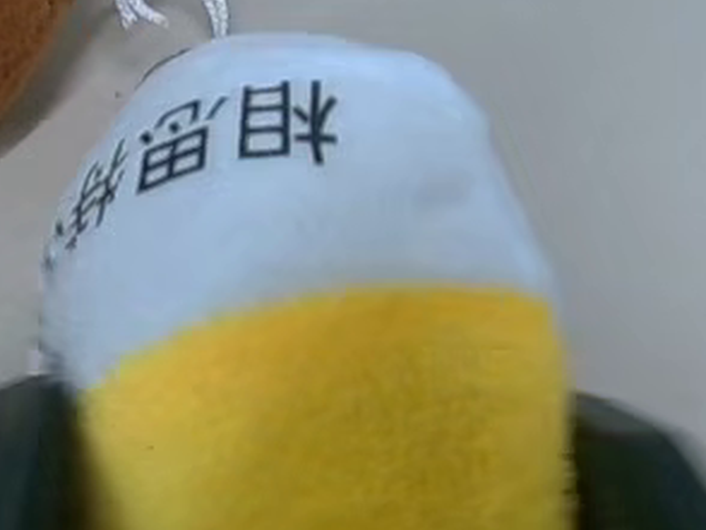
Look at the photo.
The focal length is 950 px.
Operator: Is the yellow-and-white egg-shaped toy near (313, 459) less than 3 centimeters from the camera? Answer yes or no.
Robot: No.
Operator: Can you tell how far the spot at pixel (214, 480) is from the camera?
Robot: That's 7.4 centimeters.
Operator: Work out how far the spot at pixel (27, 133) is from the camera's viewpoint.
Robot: 14.4 centimeters, roughly.
